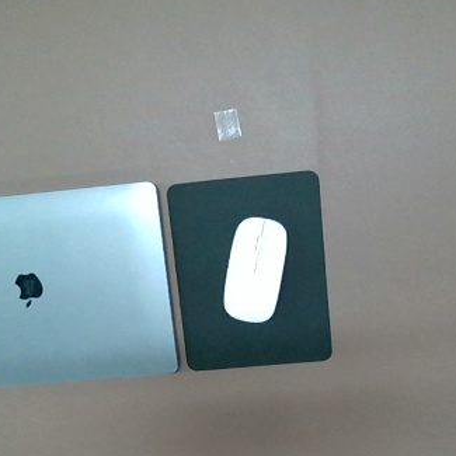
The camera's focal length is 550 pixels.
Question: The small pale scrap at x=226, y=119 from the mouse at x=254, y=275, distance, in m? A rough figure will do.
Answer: approx. 0.16 metres

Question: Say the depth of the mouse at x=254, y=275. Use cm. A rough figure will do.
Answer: approx. 59 centimetres

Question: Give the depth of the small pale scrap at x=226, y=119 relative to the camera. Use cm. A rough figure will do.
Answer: approx. 56 centimetres

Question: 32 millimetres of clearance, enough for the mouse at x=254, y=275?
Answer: no

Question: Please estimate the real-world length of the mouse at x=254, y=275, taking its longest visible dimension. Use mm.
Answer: approx. 115 millimetres

